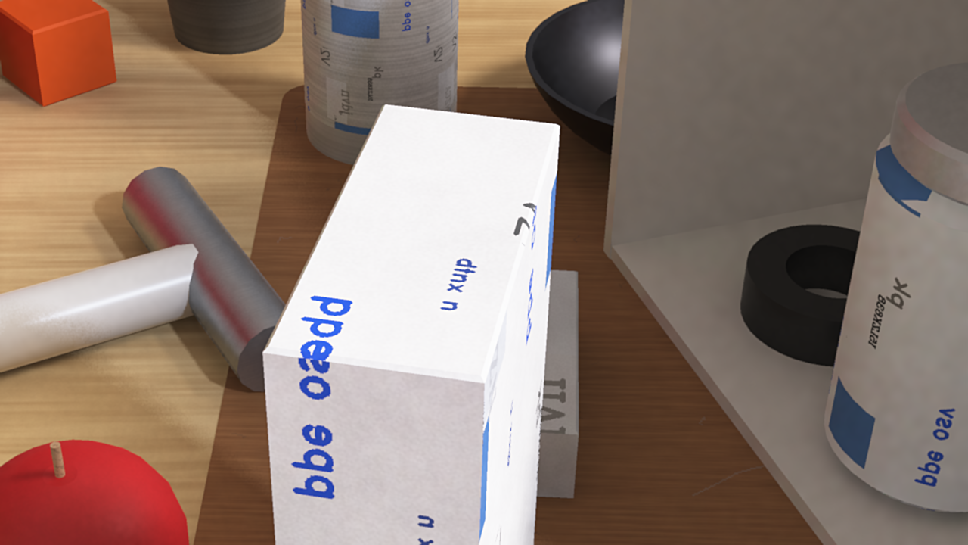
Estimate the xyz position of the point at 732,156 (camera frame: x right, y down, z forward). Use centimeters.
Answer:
(9.2, -4.3, 58.8)

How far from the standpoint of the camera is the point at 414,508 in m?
0.279

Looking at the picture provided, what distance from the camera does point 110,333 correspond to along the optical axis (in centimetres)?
53.5

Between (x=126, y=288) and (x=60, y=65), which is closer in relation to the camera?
(x=126, y=288)

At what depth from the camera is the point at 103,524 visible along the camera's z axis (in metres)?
0.401

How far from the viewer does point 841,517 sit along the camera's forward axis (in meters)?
0.477

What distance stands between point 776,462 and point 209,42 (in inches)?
13.76

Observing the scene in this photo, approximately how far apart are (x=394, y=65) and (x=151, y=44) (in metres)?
0.163

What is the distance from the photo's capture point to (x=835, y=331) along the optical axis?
0.528 meters

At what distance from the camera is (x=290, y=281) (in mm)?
578

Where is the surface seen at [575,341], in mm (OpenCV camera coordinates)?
(29, 22, 509)

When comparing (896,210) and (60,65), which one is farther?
(60,65)

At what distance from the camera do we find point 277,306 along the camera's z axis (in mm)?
524

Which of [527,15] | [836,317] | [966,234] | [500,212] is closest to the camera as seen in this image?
[500,212]

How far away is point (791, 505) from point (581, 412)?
0.075 meters

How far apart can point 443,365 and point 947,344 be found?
223 mm

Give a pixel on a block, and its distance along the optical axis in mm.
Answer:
(56, 48), 668 mm

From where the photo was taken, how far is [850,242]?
1.851 feet
